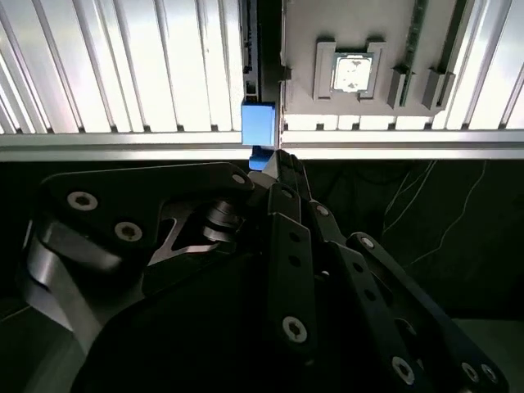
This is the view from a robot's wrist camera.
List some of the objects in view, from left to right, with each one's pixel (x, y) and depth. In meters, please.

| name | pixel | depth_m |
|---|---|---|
| blue plastic block | [258, 127] | 0.200 |
| silver CPU chip | [351, 73] | 0.312 |
| gray mounting plate | [352, 24] | 0.299 |

